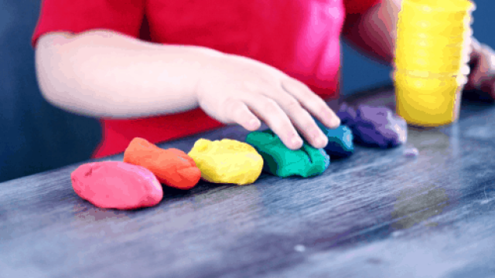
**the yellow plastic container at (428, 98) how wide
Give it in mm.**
Looks like 56mm.

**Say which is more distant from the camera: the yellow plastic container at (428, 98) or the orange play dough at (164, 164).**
The yellow plastic container is further away.

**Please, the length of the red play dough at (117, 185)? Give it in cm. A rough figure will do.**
I'd put the red play dough at (117, 185) at 6cm.

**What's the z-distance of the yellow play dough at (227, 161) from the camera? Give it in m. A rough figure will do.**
The yellow play dough at (227, 161) sits about 0.53m away.

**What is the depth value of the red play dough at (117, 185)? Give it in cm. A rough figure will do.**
50cm from the camera.

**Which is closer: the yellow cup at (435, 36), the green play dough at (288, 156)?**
Going with the green play dough.

